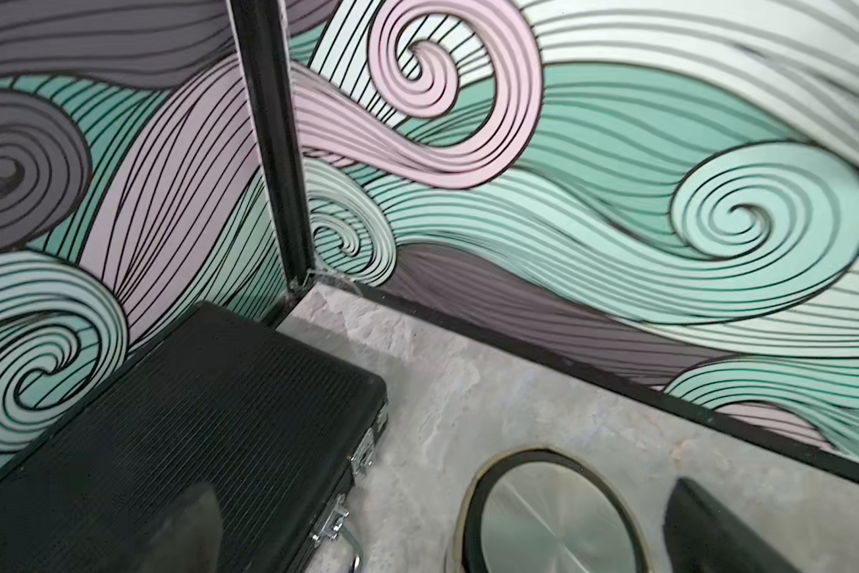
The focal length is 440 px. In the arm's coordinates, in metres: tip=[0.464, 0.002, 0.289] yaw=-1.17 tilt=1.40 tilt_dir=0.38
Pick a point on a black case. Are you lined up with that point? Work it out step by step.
Black case: at (125, 458)
Spot straight below the gripper: below the image
Offset right in the image ~ -0.206 m
Offset up in the image ~ 0.120 m
Image right, in the arm's axes = (cos(yaw), sin(yaw)) = (cos(-1.17), sin(-1.17)) = (0.390, -0.921)
Image up, in the arm's axes = (-sin(yaw), cos(yaw)) = (0.921, 0.390)
Move = offset right * image right + offset up * image up = -0.206 * (0.390, -0.921) + 0.120 * (0.921, 0.390) = (0.030, 0.237) m
Target = tip + move = (0.464, 0.002) + (0.030, 0.237) = (0.494, 0.239) m
Distance to move = sqrt(0.030**2 + 0.237**2) = 0.239 m
Lined up (within 0.02 m)? 0.239 >= 0.02, so no
